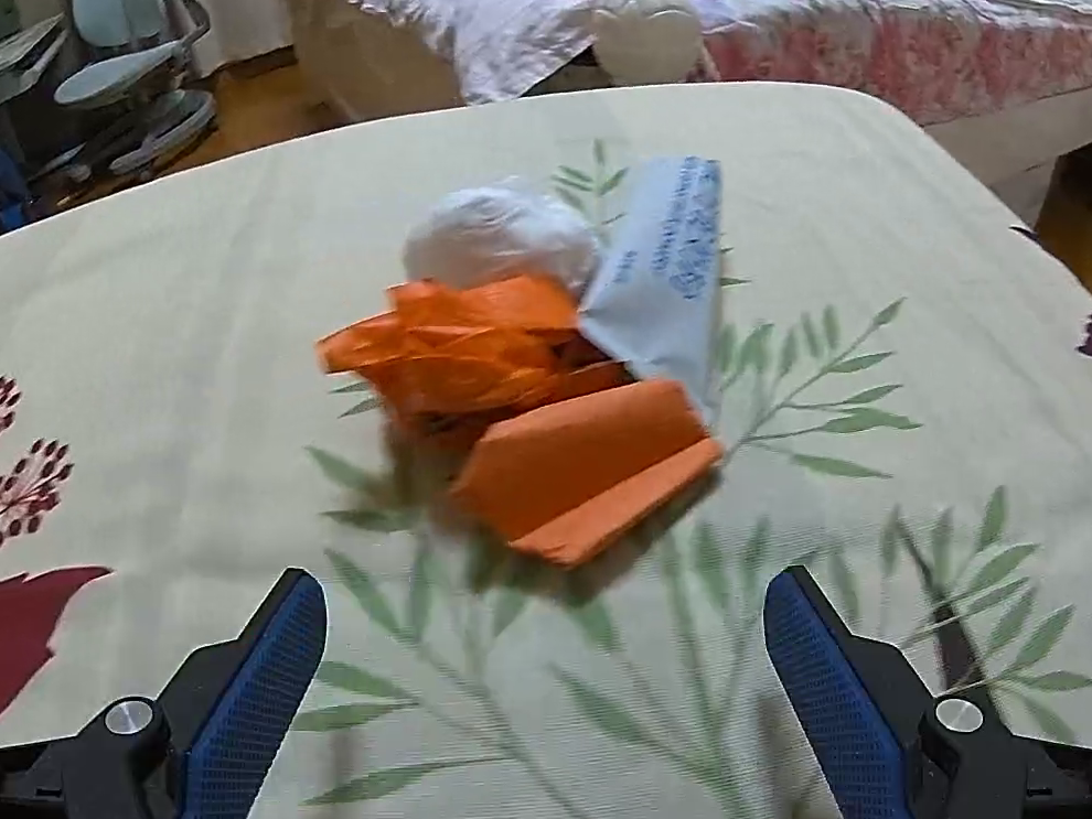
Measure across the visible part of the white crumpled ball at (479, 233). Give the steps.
Actual span ≈ 5.3 cm
Edges: (414, 228), (600, 243)
Apparent span = √((600 − 414)² + (243 − 228)²) = 187 px
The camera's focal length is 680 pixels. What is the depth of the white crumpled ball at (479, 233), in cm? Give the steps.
Distance from the camera = focal length × actual span / apparent span = 680 × 5.3 / 187 = 19.3 cm
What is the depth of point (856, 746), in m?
0.075
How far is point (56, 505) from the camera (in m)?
0.167
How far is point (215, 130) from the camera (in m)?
2.037
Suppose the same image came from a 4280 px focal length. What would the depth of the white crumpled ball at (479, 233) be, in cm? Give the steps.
Distance from the camera = focal length × actual span / apparent span = 4280 × 5.3 / 187 = 121.3 cm
